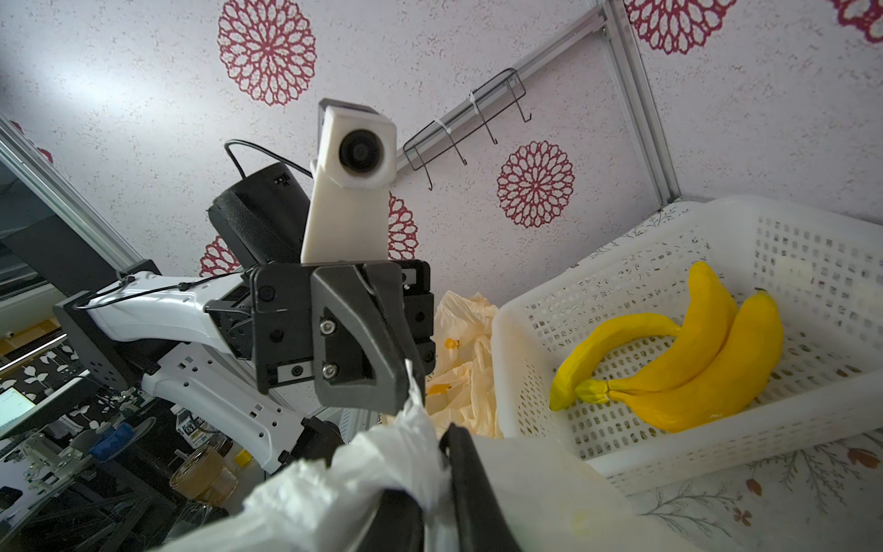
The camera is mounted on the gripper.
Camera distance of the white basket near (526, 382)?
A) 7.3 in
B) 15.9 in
B
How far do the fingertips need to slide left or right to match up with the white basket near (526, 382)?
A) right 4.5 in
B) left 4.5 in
A
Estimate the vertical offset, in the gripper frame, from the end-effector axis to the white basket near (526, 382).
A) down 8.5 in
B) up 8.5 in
A
